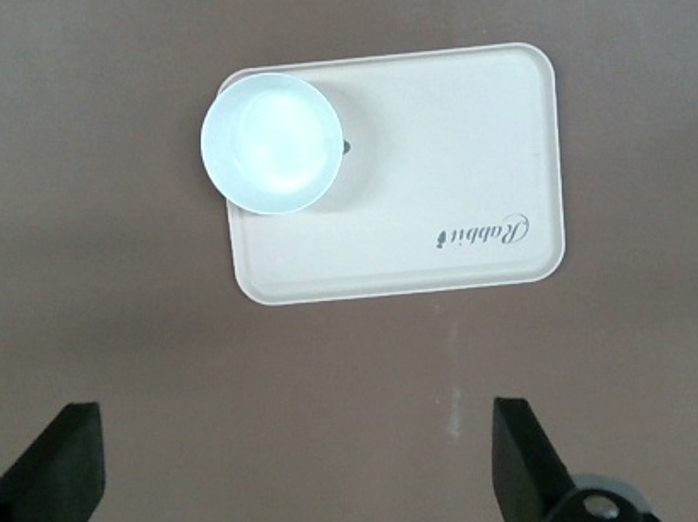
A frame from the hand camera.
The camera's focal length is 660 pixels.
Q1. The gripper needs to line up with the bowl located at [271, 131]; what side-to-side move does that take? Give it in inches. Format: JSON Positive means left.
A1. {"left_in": 2.1}

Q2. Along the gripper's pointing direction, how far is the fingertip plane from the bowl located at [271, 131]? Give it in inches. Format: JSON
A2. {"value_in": 16.8}

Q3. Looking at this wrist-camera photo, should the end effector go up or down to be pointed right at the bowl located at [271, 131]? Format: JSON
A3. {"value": "up"}

